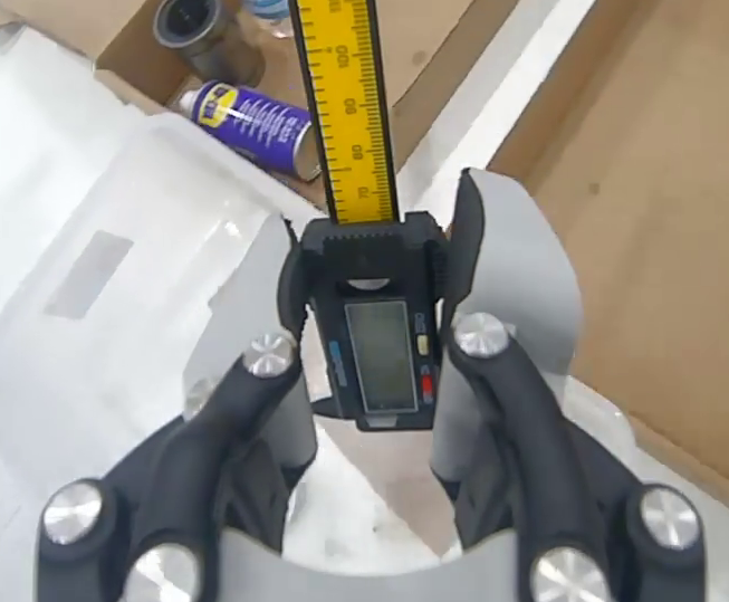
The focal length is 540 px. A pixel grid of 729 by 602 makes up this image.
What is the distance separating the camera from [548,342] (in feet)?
0.306

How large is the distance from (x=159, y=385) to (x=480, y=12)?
0.321 metres

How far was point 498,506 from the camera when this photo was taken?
0.076m

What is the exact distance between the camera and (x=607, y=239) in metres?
0.307

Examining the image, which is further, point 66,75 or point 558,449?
point 66,75

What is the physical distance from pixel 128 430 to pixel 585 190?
33.6 cm

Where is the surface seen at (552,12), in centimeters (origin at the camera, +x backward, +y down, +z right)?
(-33.9, -19.7, 13.0)

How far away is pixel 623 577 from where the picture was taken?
6.9 cm

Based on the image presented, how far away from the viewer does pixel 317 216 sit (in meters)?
0.257

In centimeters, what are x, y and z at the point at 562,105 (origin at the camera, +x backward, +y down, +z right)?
(-31.0, -11.8, 12.2)

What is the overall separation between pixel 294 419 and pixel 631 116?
0.314 metres

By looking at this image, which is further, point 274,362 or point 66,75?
point 66,75

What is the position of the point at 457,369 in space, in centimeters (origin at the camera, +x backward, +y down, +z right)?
(-8.6, 1.1, 1.5)

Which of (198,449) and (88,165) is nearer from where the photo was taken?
(198,449)

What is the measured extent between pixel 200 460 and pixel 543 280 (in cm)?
6.2

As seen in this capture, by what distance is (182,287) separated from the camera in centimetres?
38.3

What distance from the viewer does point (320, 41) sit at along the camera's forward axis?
9.7 cm

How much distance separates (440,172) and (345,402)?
0.235 metres

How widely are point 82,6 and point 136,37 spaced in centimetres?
7.7

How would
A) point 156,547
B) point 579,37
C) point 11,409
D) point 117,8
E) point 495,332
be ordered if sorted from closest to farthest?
1. point 156,547
2. point 495,332
3. point 579,37
4. point 11,409
5. point 117,8

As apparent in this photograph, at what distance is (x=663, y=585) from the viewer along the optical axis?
0.065 metres

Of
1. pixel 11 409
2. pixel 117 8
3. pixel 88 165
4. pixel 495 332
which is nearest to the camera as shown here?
pixel 495 332

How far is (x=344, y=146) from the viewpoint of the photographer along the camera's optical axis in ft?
0.362
